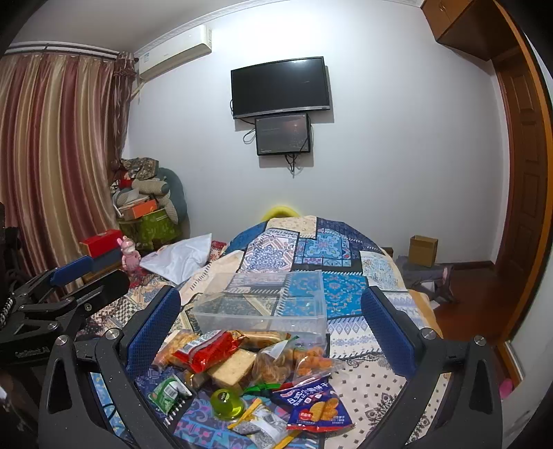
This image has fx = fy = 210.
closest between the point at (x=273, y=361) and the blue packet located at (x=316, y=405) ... The blue packet located at (x=316, y=405).
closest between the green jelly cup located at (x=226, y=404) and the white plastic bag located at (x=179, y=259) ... The green jelly cup.
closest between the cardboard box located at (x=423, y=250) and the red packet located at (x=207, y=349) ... The red packet.
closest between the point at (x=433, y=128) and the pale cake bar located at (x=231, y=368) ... The pale cake bar located at (x=231, y=368).
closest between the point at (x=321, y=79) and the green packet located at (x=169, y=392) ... The green packet located at (x=169, y=392).
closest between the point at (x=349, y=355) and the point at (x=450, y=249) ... The point at (x=349, y=355).
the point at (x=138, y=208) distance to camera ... 1475 mm.
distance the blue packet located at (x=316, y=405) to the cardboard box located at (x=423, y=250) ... 1370 mm.
